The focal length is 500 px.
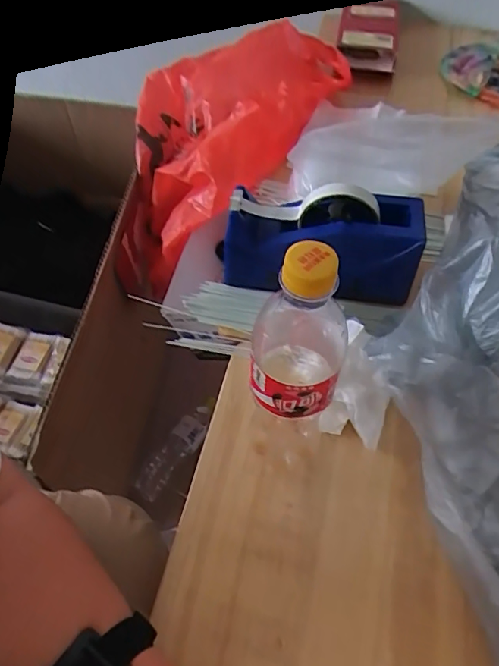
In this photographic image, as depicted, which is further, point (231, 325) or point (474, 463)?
point (231, 325)

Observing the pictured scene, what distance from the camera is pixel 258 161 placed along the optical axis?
0.723m

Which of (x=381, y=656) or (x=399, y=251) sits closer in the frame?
(x=381, y=656)

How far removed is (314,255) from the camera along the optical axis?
27.4cm

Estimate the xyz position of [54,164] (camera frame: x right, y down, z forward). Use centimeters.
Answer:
(-36.4, -31.5, 93.3)

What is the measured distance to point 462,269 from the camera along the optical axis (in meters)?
0.487

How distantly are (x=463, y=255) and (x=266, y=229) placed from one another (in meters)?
0.199

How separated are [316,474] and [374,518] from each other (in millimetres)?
61

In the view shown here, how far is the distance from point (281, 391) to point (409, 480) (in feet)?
0.624

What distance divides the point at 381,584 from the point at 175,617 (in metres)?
0.164

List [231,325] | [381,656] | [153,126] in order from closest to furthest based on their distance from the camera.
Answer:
[381,656] → [231,325] → [153,126]

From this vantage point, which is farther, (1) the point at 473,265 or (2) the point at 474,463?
(1) the point at 473,265

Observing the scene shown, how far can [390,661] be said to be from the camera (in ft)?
1.197

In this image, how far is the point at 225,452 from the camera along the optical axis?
46.4 cm

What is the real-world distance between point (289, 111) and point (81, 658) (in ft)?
2.315

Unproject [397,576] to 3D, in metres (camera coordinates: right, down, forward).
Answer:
(0.119, 0.195, 0.398)

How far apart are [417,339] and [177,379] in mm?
566

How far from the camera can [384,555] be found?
40.8 cm

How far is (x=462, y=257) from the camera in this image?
475mm

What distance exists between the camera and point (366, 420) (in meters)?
0.471

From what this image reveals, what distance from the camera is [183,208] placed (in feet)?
2.238

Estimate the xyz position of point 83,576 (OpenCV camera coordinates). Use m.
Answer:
(-0.104, 0.152, 0.312)

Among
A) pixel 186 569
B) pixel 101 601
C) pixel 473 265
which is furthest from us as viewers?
pixel 473 265
